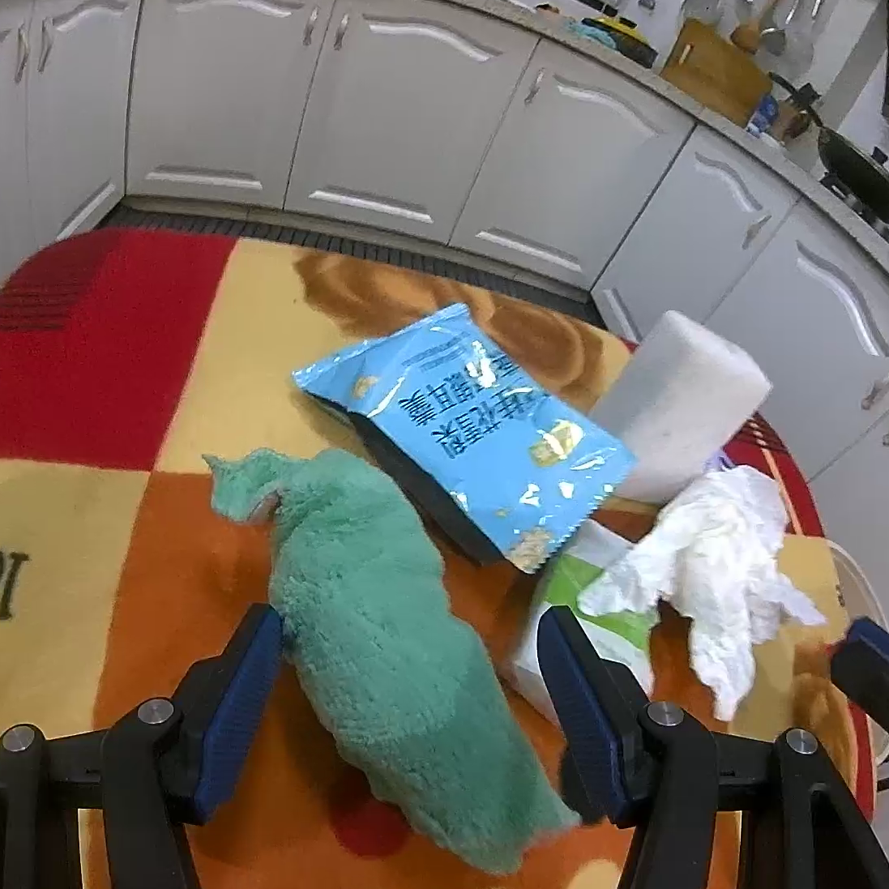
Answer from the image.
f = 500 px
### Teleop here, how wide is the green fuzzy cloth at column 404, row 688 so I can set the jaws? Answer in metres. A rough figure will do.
0.04 metres.

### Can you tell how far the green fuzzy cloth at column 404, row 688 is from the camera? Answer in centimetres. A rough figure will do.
10 centimetres.

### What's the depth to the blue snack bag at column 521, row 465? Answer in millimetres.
177 millimetres.

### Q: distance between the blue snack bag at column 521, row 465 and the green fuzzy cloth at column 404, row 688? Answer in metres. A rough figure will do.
0.10 metres.

